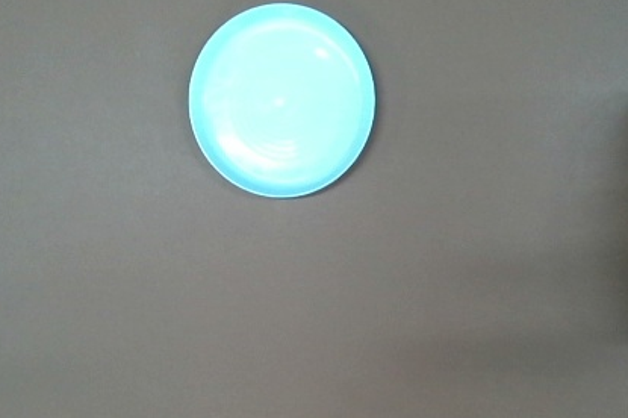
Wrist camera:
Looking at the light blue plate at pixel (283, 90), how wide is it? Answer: 18.4 cm
